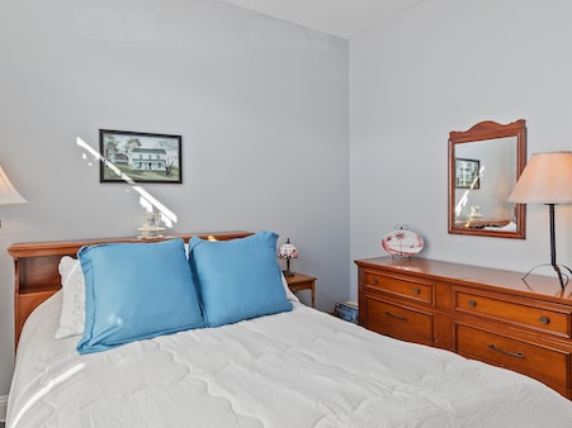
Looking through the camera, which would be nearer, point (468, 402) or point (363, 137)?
point (468, 402)

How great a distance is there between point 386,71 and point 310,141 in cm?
88

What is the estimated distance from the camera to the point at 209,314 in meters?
2.00

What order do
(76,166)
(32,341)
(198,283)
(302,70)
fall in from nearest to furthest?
1. (32,341)
2. (198,283)
3. (76,166)
4. (302,70)

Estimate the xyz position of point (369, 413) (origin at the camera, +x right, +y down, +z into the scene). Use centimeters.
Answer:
(23, 57, 120)

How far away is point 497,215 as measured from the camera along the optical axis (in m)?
2.87

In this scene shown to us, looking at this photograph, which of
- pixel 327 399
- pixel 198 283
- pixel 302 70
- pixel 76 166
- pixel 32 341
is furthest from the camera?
pixel 302 70

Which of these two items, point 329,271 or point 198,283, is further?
point 329,271

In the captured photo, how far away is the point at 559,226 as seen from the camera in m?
2.57

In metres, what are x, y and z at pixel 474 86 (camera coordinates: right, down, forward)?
(1.32, -0.90, 2.97)

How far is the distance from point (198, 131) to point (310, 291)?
168cm

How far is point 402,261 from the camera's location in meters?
3.19

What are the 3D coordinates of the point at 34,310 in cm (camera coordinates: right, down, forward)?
(-137, 53, 213)

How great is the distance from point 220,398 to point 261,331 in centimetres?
67

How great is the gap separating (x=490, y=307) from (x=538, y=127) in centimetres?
117

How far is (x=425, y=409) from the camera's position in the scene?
1.23 m

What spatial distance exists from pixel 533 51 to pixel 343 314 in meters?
2.40

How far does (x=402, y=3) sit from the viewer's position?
3261 millimetres

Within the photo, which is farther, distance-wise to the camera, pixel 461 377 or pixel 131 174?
pixel 131 174

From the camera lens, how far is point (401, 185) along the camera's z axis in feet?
11.5

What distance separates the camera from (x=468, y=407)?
4.15ft

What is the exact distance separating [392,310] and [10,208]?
8.47ft

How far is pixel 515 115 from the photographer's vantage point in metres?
2.77
